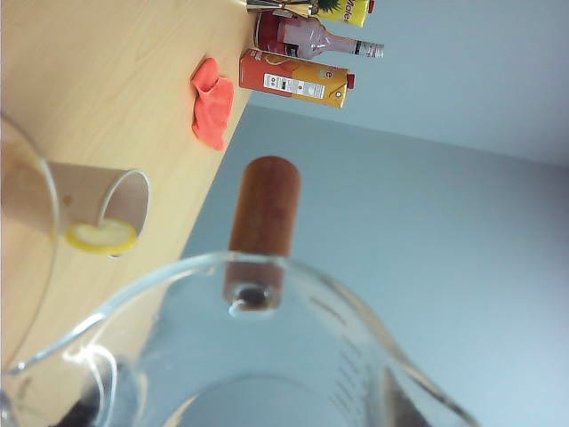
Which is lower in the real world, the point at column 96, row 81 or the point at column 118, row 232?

The one that's lower is the point at column 96, row 81.

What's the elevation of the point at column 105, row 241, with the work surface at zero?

Relative to the work surface, the height of the point at column 105, row 241 is 107 mm.

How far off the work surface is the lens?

The lens's height over the work surface is 263 mm.

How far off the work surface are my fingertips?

The fingertips are 252 mm off the work surface.

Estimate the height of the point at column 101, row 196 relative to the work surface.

Relative to the work surface, the height of the point at column 101, row 196 is 88 mm.

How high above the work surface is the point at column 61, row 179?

Relative to the work surface, the height of the point at column 61, row 179 is 47 mm.

